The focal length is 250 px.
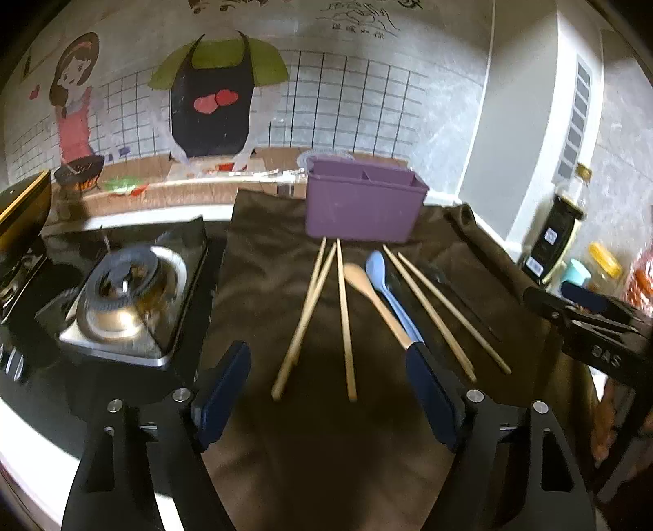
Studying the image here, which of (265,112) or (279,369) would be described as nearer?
(279,369)

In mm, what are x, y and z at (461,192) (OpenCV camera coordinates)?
(313, -195, 507)

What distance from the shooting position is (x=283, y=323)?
0.844 feet

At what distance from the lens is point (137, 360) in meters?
0.190

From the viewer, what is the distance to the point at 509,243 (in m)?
0.384

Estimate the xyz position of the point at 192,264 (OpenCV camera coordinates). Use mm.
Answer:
(-182, -16, 303)

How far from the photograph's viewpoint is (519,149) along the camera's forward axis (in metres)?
0.312

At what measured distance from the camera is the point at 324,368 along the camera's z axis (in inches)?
8.88

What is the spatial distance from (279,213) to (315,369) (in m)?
0.293

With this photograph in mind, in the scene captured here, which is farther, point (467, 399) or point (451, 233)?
point (451, 233)

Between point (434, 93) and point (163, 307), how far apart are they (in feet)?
1.899

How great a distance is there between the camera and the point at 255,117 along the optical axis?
1.234ft

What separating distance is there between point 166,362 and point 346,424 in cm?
17.8

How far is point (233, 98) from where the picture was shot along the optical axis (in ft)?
1.129

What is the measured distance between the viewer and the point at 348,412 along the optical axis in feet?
0.632

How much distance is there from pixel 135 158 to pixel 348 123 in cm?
44.6

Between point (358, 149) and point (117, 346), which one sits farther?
point (358, 149)

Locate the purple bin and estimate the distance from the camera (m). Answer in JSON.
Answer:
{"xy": [363, 208], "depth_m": 0.363}
